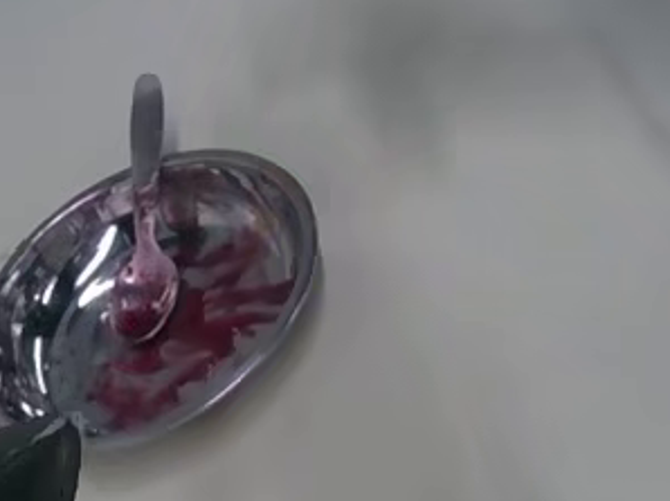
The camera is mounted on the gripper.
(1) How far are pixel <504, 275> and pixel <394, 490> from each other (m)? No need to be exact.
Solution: 0.09 m
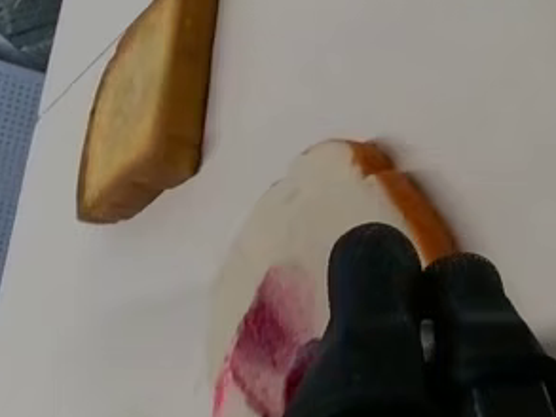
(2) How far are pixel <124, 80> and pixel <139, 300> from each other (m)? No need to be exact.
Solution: 0.12 m
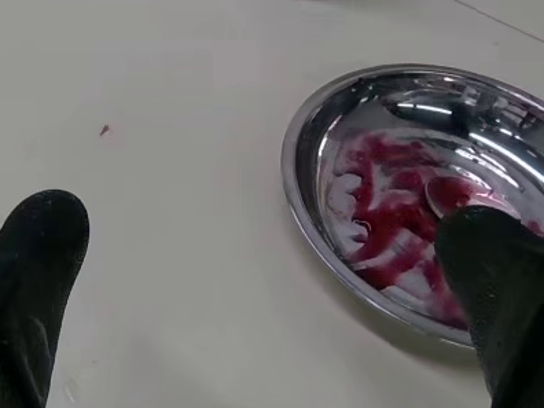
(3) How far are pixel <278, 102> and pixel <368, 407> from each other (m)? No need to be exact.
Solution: 0.15 m
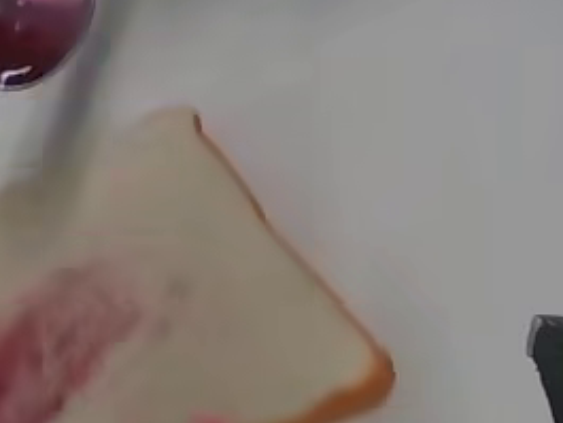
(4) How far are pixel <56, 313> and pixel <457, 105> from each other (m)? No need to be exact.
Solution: 0.14 m
